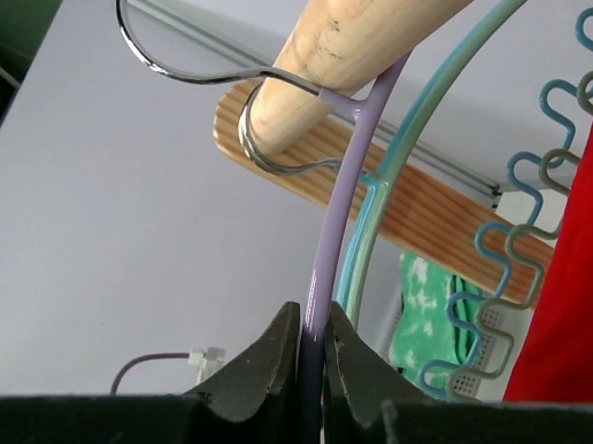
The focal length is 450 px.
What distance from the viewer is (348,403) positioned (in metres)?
0.066

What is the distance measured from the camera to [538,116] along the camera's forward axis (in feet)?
2.155

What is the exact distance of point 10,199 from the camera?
79.7 cm

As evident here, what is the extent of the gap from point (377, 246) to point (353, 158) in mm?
875

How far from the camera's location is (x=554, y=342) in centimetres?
12.9

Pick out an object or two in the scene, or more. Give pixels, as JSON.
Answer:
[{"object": "lilac hanger", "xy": [344, 184]}]

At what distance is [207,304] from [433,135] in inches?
22.02

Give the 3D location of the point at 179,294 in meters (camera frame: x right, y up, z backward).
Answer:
(-0.222, -0.139, -0.868)

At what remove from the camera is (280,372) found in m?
0.084

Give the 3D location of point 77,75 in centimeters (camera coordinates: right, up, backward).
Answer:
(-38.1, 25.6, -81.6)

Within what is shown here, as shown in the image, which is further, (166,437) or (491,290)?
(491,290)

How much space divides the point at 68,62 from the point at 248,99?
28.68 inches

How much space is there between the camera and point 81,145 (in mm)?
820

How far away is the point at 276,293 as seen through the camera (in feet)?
3.005

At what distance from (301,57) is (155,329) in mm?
806

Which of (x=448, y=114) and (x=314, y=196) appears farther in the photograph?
(x=448, y=114)

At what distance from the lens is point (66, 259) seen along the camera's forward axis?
819mm

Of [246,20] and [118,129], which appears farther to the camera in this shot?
[118,129]
